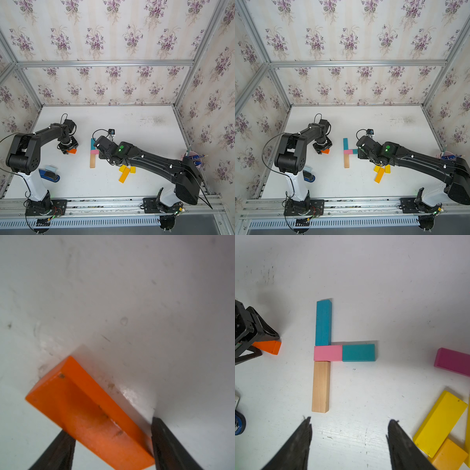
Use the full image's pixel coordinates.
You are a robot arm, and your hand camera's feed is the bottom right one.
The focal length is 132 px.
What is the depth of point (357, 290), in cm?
27.0
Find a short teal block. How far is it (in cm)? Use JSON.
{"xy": [359, 352], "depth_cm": 23.8}
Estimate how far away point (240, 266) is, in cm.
37.1
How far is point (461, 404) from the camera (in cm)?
19.0
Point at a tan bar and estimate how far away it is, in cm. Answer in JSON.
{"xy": [320, 386], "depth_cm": 24.9}
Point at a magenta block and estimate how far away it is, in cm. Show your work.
Position in the image: (461, 363)
Endpoints: (458, 373), (463, 353)
Size in the image = √((463 − 458)² + (373 − 353)²) = 21 px
Physical size ≈ 2.9 cm
Depth = focal length × physical size ÷ size in the image = 132 × 2.9 ÷ 21 = 18.2 cm
